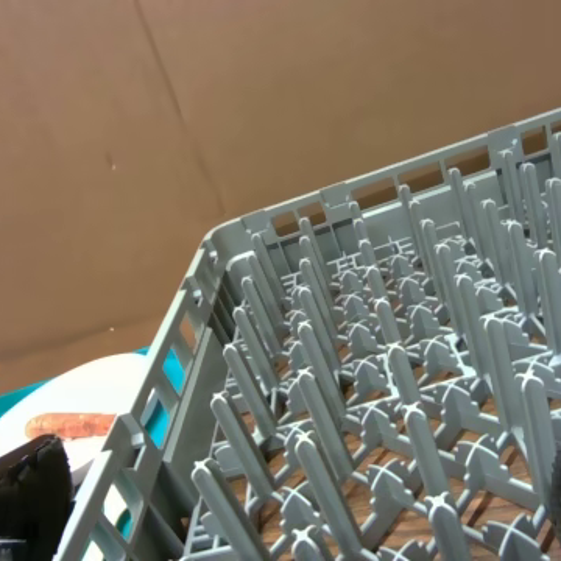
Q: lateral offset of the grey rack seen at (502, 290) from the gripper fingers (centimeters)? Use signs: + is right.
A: 16
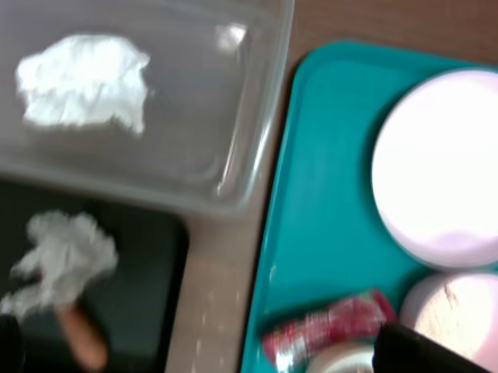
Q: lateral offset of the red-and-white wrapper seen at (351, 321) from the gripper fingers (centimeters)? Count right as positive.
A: 14
